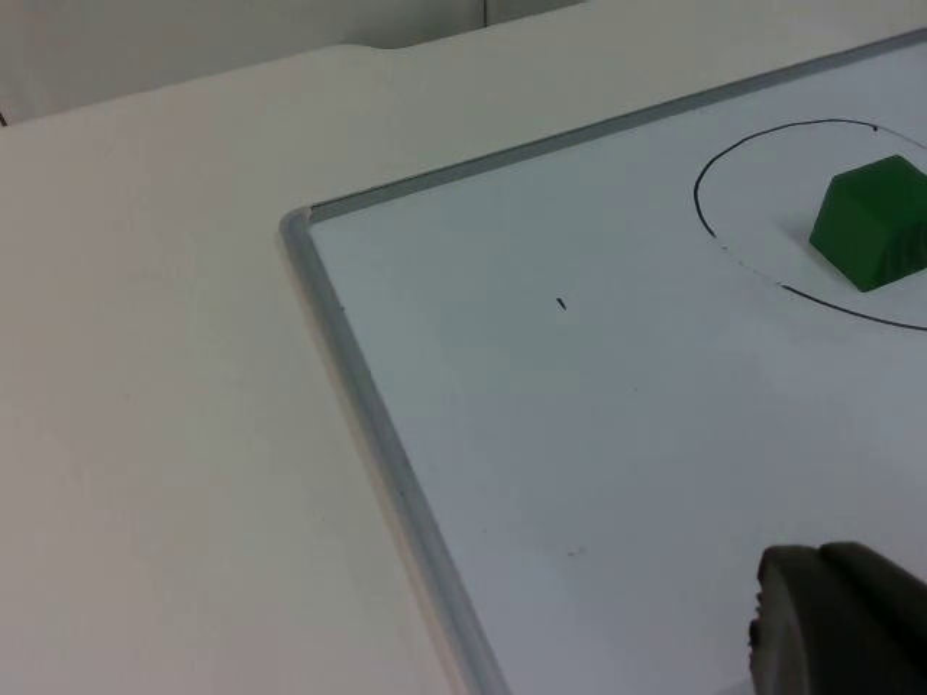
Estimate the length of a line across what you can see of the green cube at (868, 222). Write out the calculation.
Physical size ~ 7.0 cm
Edge pixels: (868, 165), (868, 290)
Apparent size = 290 - 165 = 125 px
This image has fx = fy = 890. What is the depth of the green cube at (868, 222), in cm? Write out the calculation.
Distance from the camera = focal length * physical size / apparent size = 890 * 7.0 / 125 = 49.8 cm
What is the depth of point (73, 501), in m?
0.45
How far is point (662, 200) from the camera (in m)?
0.58
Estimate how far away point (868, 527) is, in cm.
41.9
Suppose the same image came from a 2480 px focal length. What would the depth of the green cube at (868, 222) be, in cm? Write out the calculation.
Distance from the camera = focal length * physical size / apparent size = 2480 * 7.0 / 125 = 138.9 cm
